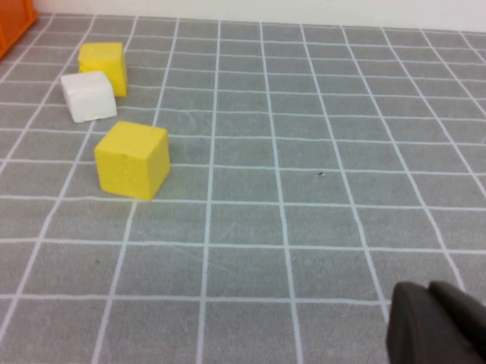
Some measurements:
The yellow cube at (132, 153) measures 5 cm across.
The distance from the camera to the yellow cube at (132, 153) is 29 cm.
